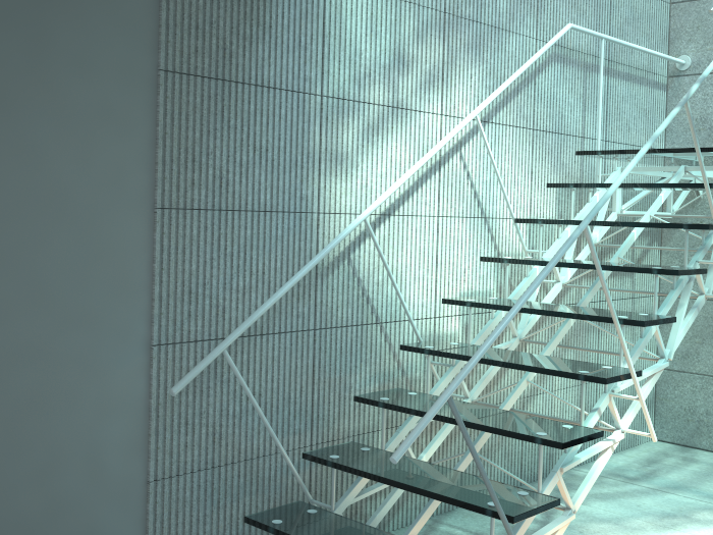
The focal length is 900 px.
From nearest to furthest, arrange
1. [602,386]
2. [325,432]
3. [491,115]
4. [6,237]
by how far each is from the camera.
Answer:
1. [6,237]
2. [325,432]
3. [491,115]
4. [602,386]

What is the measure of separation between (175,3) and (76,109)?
0.46 meters

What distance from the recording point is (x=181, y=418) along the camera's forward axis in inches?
109

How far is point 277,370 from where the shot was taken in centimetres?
303

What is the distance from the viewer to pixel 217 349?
2718mm

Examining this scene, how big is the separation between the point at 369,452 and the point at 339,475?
0.31m

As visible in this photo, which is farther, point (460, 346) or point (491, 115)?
point (491, 115)

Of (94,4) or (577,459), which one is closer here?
(94,4)

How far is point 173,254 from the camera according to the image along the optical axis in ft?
8.86

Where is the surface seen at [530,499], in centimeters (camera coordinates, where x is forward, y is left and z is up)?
(256, -49, -65)

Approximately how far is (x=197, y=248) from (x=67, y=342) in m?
0.49

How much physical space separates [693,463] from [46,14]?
12.3 ft

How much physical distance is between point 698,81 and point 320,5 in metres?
1.31

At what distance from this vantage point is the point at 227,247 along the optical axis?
2840mm

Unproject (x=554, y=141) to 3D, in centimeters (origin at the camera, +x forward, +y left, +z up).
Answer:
(416, -92, 59)

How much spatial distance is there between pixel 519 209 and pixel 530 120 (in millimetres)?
401

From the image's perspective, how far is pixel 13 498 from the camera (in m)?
2.41

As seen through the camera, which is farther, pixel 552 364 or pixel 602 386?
pixel 602 386

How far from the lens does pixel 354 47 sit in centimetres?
319

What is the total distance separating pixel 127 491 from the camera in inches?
105

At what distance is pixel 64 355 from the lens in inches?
97.9

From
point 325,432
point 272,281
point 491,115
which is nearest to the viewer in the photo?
point 272,281

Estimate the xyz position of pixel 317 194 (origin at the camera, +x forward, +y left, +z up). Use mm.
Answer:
(3110, 135, 253)
